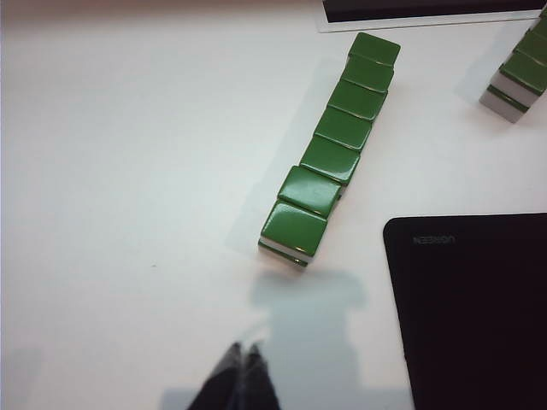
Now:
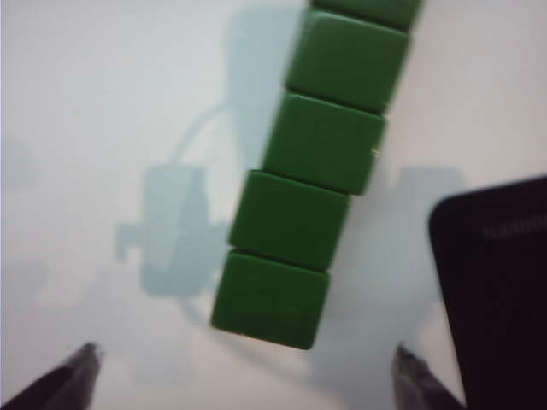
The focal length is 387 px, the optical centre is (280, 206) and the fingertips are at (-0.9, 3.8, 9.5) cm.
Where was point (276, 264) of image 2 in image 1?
[301, 210]
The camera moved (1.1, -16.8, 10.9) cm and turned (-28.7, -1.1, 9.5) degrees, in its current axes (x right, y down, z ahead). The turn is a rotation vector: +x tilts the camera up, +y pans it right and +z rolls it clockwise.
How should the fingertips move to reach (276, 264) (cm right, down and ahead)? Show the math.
In image 1: (301, 210)
Lens distortion: small
With the camera's turn undone = (301, 210) rotated by (28.7, 1.1, -9.5) degrees = (295, -5)
Parallax in y = -5 − 264 = -269 px
Pixels from centre = -5 − 206 = -211 px
Depth = (focal length × move down − pixels from centre × move ahead) / parallax = (387 × (-16.8) − (-211) × 10.9) / (-269) = (-6501.6 − (-2299.9)) / (-269) = -4201.7 / (-269) = 15.6 cm
Right of the camera = (x − centre x) × depth / focal length = (276 − 280) × 15.6 / 387 = -0.2 cm
Down from the camera = (y − centre y) × depth / focal length = (264 − 206) × 15.6 / 387 = 2.3 cm
Offset = (right, down, depth) − fingertips = (-0.2, 2.3, 15.6) − (-0.9, 3.8, 9.5) = (0.7, -1.5, 6.1) cm
Would closing now pinch that exact spot? no
